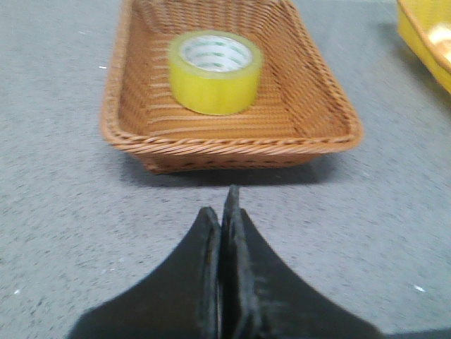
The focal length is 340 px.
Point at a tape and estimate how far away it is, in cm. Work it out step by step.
Position in the image: (199, 80)
Edges: (169, 67), (259, 77)
Size in pixels = √((259 - 169)² + (77 - 67)²) = 91 px
Real size ≈ 10.2 cm
Depth = focal length · real size / size in pixels = 340 · 10.2 / 91 = 38.1 cm
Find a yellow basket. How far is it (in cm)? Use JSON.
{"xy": [416, 30], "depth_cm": 51.1}
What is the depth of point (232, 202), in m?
0.119
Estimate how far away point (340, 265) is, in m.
0.298
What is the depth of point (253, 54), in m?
0.408
